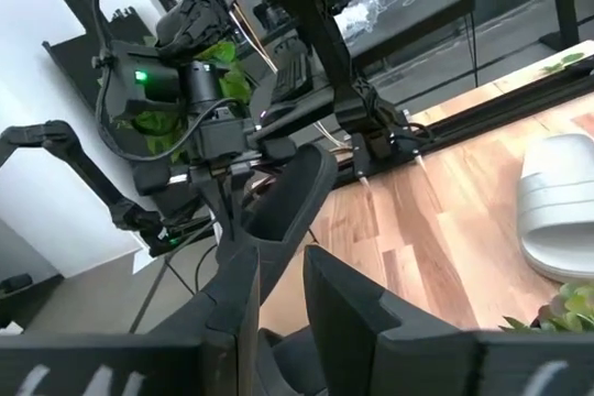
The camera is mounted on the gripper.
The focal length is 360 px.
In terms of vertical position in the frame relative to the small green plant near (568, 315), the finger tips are further up.
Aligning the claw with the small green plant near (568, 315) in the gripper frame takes 24 centimeters right and 13 centimeters down.
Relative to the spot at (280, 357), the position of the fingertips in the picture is higher.
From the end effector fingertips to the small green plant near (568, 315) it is 30 centimeters.
